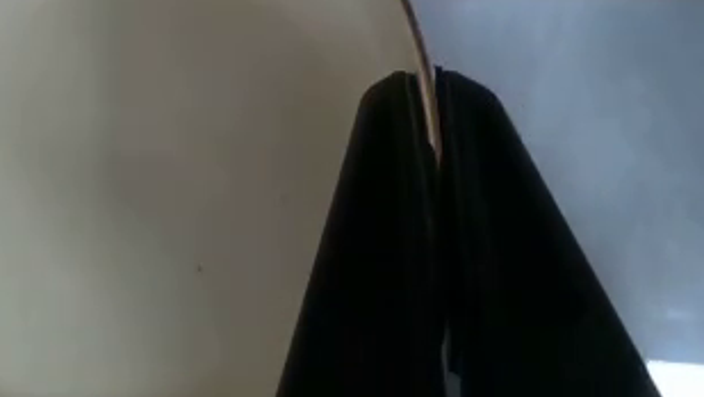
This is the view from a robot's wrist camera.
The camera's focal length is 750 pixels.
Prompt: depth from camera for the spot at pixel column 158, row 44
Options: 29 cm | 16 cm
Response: 16 cm

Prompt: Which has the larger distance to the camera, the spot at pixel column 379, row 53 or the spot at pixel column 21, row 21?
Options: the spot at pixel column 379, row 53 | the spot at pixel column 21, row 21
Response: the spot at pixel column 21, row 21

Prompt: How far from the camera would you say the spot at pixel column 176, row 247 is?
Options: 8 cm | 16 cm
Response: 16 cm

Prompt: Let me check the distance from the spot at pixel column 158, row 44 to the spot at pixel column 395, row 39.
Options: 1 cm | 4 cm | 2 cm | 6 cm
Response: 6 cm

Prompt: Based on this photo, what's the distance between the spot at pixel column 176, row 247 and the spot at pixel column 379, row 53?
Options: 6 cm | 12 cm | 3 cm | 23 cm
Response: 6 cm

